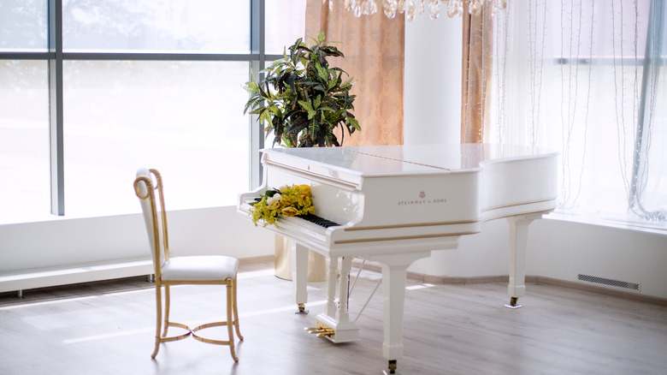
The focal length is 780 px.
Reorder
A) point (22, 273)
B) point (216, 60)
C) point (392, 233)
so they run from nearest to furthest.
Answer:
point (392, 233) → point (22, 273) → point (216, 60)

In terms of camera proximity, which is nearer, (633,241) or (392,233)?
(392,233)

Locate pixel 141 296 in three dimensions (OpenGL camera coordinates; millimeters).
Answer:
(-1322, -751, -5391)

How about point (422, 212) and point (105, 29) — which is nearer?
point (422, 212)

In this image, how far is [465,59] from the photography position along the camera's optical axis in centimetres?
617

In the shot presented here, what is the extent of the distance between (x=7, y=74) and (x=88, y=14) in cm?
74

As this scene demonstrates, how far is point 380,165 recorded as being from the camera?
398 centimetres

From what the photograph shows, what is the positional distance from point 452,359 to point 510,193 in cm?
101

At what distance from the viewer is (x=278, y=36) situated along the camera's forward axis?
657 cm

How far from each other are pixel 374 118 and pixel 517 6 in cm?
144

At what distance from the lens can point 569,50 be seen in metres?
5.76

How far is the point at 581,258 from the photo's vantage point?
18.8ft

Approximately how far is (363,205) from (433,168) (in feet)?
1.46

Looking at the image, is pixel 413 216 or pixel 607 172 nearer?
pixel 413 216

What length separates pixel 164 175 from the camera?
21.0 feet

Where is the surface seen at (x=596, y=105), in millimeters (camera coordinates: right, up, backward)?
(1910, 593, -5684)

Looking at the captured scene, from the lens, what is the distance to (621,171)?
5.64 m

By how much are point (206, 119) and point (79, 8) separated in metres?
1.35

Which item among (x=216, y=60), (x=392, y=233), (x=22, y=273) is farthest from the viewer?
(x=216, y=60)

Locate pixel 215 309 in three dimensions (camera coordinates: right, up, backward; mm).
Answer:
(-759, -787, -5055)

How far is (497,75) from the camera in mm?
6078

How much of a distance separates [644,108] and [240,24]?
10.6 ft

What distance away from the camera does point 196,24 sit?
248 inches
